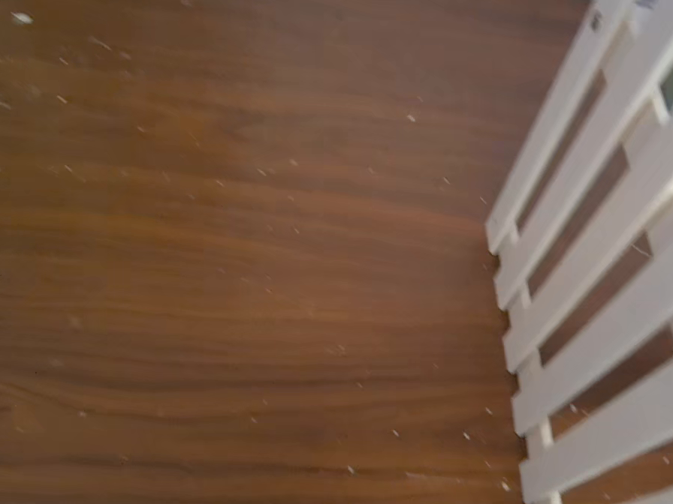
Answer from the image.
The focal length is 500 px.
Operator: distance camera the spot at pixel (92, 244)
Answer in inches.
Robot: 12.0 inches
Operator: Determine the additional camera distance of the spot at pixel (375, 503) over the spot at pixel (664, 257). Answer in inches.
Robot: 3.2 inches
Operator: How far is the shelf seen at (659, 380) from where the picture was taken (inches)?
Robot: 5.8 inches
